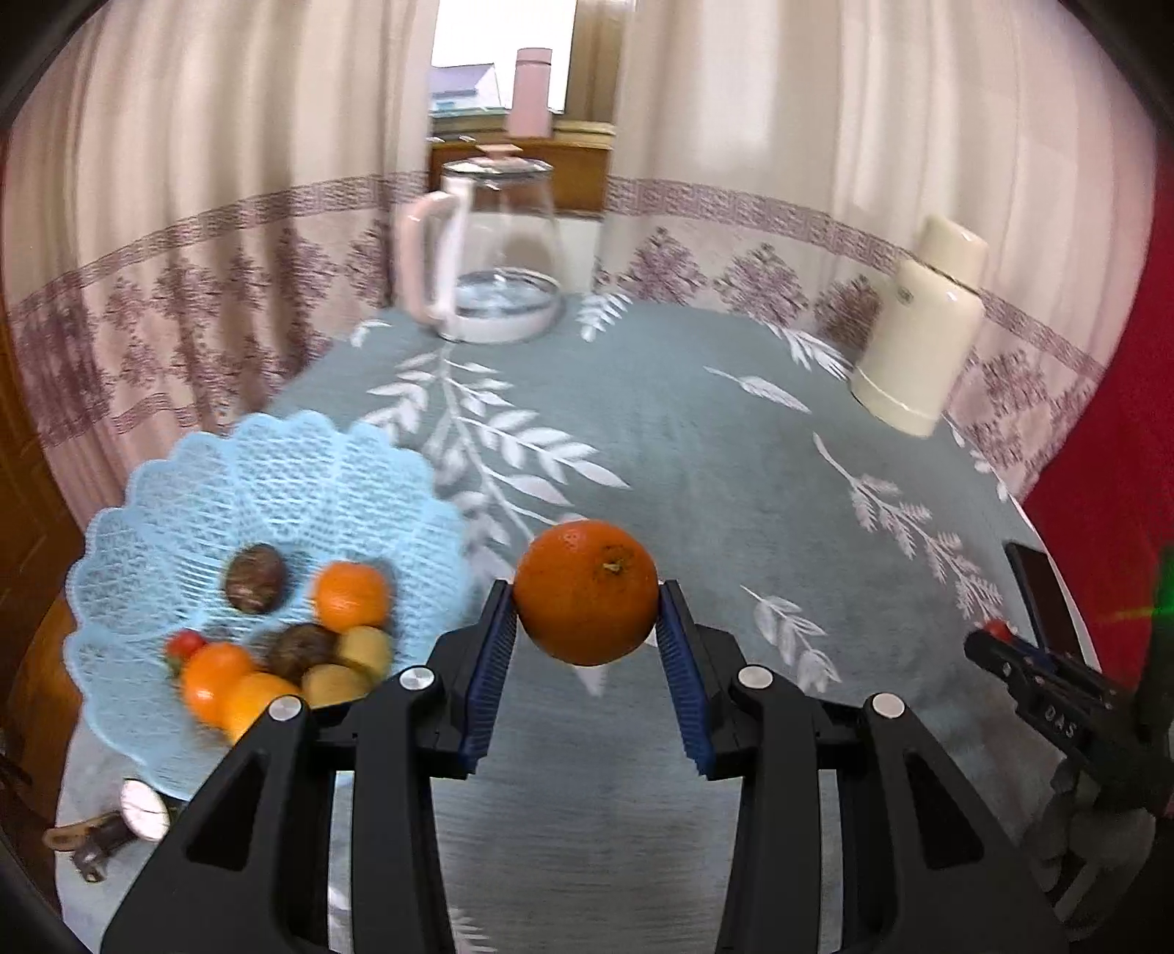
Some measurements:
Question: In the picture, would the orange at x=585, y=584 be moved right or left to get to the light blue lattice basket at x=323, y=494? Return JSON.
Answer: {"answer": "left"}

Question: Would a finger opening of 2.1 inches be too small for the orange at x=585, y=584? Return JSON.
Answer: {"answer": false}

Question: To reach the pink handle at x=409, y=227, which vertical direction in the picture must the light blue lattice basket at x=323, y=494 travel? Return JSON.
Answer: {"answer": "up"}

Question: When the pink handle at x=409, y=227 is the comparison point, does the orange at x=585, y=584 sit farther from the camera or closer to it? Return JSON.
Answer: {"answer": "closer"}

Question: Image-space vertical direction needed to move the orange at x=585, y=584 onto the pink handle at x=409, y=227: up or down? Return JSON.
Answer: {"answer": "up"}

